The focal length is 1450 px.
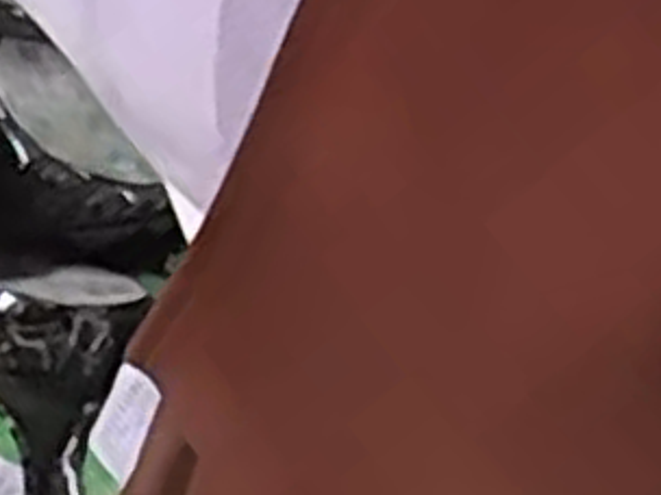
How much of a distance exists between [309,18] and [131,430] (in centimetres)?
63.9

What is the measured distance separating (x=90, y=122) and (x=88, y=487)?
0.24m

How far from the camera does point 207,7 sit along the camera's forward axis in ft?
0.76

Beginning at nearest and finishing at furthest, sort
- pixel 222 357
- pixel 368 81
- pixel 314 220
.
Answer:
pixel 368 81
pixel 314 220
pixel 222 357

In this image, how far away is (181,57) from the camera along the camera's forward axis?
24.3 centimetres

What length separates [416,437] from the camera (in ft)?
0.81

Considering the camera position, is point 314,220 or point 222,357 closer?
point 314,220

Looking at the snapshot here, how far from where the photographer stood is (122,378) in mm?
838

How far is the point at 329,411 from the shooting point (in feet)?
0.85

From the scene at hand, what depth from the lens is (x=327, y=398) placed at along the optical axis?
0.26m

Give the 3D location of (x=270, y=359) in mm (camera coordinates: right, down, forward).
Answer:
(-11, 20, 263)

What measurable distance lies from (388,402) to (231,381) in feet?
0.13

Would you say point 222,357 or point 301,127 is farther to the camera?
point 222,357

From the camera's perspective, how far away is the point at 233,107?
238 millimetres

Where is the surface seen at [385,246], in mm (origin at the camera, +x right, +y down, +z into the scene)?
(8, 0, 224)

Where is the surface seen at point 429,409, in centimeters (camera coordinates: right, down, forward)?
(1.6, 2.6, 23.9)

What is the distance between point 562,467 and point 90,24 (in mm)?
115

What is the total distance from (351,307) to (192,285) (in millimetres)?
41

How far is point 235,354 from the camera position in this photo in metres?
0.27

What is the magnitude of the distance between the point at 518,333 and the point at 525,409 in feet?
0.05

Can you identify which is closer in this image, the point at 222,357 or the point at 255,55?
the point at 255,55

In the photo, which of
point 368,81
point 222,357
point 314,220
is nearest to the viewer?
point 368,81

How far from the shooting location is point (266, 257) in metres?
0.25
